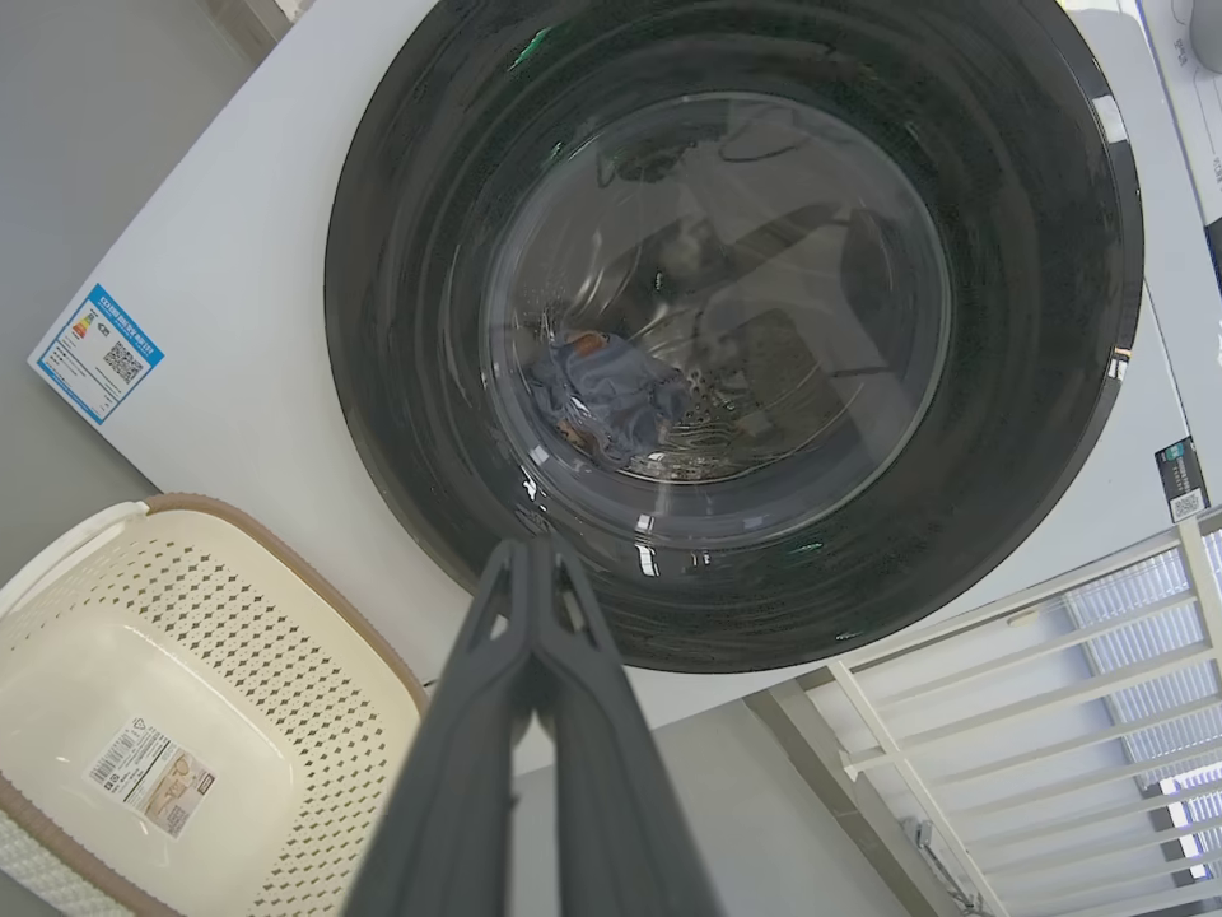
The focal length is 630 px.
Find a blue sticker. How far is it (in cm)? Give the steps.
Position in the image: (101, 354)
Opposite edges: (66, 324), (134, 388)
Apparent size = √((134 − 66)² + (388 − 324)²) = 93 px
Actual size ≈ 6.6 cm
Distance = focal length × actual size / apparent size = 630 × 6.6 / 93 = 44.7 cm
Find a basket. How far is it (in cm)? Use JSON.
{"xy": [169, 734], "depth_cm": 44.3}
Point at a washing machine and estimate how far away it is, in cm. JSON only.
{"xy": [700, 284], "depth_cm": 39.7}
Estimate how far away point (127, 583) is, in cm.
43.8
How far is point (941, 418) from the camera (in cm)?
36.9
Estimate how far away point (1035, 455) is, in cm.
35.4
